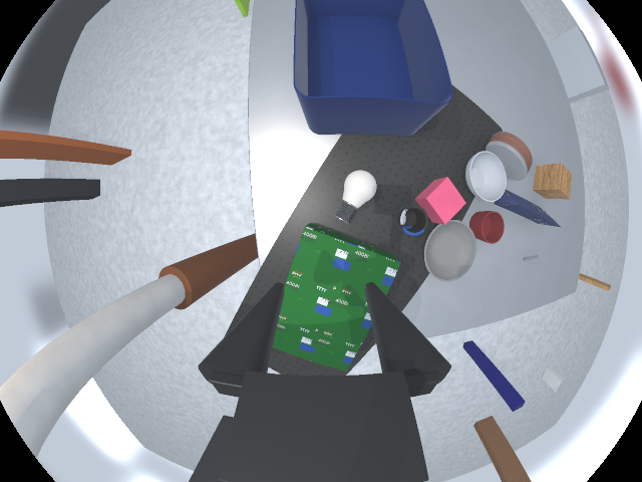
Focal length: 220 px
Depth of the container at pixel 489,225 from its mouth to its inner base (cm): 3.4
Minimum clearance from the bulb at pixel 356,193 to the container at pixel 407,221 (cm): 4.5
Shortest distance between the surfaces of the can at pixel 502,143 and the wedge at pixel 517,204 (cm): 2.2
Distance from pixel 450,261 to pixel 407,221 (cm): 10.7
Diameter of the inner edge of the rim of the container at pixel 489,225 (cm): 4.9
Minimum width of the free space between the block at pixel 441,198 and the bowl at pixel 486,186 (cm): 2.9
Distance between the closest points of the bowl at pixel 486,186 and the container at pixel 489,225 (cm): 1.6
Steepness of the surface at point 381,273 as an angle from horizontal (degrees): 0
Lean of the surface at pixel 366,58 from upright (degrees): 90
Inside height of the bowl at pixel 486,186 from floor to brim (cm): 3.8
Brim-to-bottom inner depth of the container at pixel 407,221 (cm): 3.5
